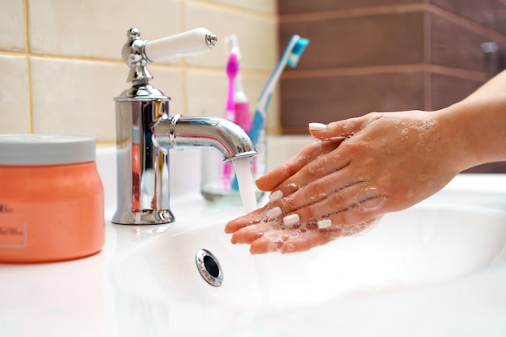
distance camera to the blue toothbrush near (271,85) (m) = 0.925
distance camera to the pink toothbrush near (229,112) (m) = 0.920
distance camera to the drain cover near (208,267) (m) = 0.764
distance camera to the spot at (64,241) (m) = 0.670
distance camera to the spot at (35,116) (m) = 0.806
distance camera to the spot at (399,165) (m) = 0.724
